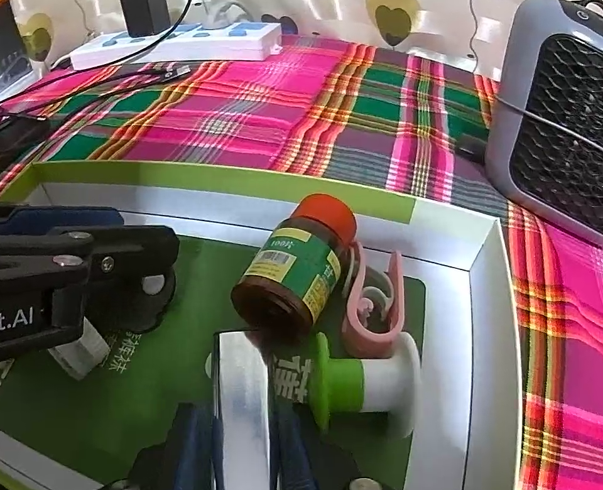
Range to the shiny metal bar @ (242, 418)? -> The camera is separated from the shiny metal bar @ (242, 418) by 11.2 cm.
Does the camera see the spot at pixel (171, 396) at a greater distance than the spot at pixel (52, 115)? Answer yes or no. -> No.
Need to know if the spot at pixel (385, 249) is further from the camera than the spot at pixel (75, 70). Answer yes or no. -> No.
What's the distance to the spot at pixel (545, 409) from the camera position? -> From the lens, the spot at pixel (545, 409) is about 12.7 cm away.
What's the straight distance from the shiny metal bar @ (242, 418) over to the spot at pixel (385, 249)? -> Between the shiny metal bar @ (242, 418) and the spot at pixel (385, 249), the distance is 9.8 cm.
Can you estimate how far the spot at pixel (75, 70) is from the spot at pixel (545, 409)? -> As the crow flies, the spot at pixel (545, 409) to the spot at pixel (75, 70) is 55.3 cm.
